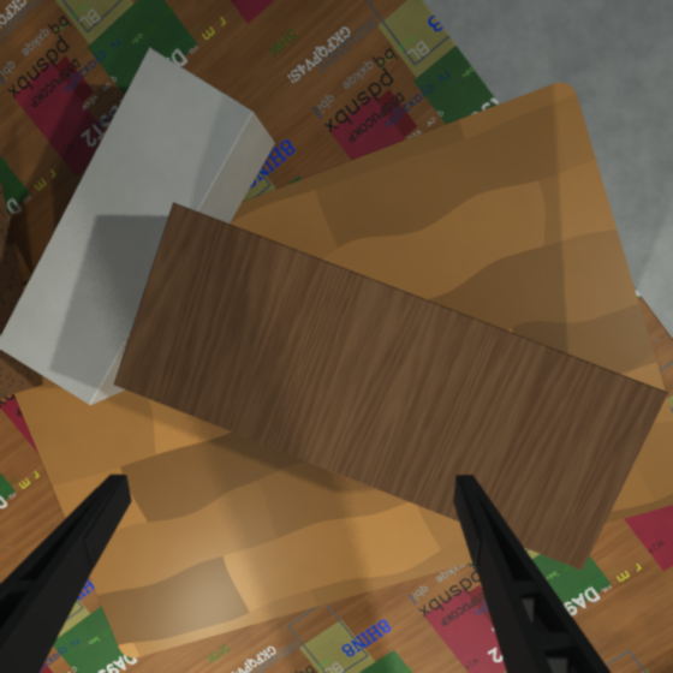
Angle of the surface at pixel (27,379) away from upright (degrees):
0
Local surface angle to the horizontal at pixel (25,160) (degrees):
0
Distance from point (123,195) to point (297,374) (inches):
6
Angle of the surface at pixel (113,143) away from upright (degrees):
90
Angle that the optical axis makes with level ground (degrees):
83
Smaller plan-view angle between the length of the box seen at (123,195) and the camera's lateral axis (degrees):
58
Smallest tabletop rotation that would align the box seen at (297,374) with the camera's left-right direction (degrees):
21
